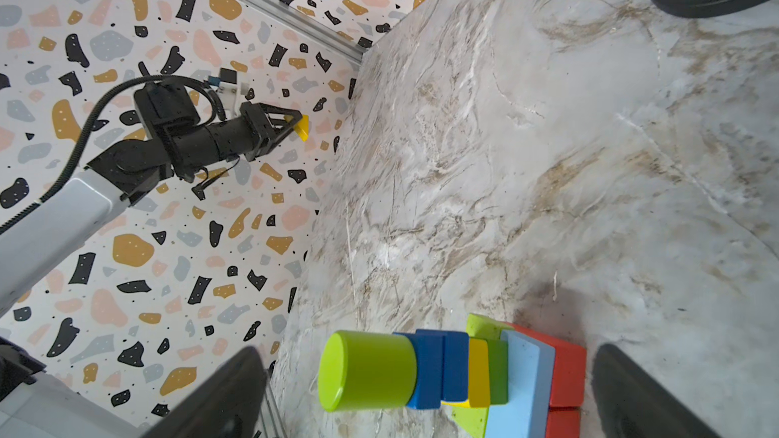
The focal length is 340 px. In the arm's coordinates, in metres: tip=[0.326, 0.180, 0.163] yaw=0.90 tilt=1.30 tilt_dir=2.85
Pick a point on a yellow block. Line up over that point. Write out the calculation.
Yellow block: pixel (477, 400)
Spot straight below the gripper: (665, 393)
Error right in the image ~ -0.062 m
Error up in the image ~ -0.001 m
Image right, in the arm's axes = (cos(yaw), sin(yaw)) = (cos(0.90), sin(0.90)) = (0.622, 0.783)
Image up, in the arm's axes = (-sin(yaw), cos(yaw)) = (-0.783, 0.622)
Move = error right * image right + error up * image up = -0.062 * (0.622, 0.783) + (-0.001) * (-0.783, 0.622) = (-0.038, -0.049) m
Goal = tip + move = (0.326, 0.180) + (-0.038, -0.049) = (0.288, 0.131) m
Distance to move = sqrt((-0.038)**2 + (-0.049)**2) = 0.062 m
Lined up before the move (within 0.02 m)? 0.062 >= 0.02, so no
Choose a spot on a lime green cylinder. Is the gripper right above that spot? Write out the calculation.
Lime green cylinder: pixel (367, 366)
Spot straight below the gripper: (665, 393)
Error right in the image ~ -0.064 m
Error up in the image ~ 0.008 m
Image right, in the arm's axes = (cos(yaw), sin(yaw)) = (cos(0.90), sin(0.90)) = (0.622, 0.783)
Image up, in the arm's axes = (-sin(yaw), cos(yaw)) = (-0.783, 0.622)
Move = error right * image right + error up * image up = -0.064 * (0.622, 0.783) + 0.008 * (-0.783, 0.622) = (-0.046, -0.045) m
Goal = tip + move = (0.326, 0.180) + (-0.046, -0.045) = (0.280, 0.135) m
Distance to move = sqrt((-0.046)**2 + (-0.045)**2) = 0.064 m
Lined up (within 0.02 m)? 0.064 >= 0.02, so no
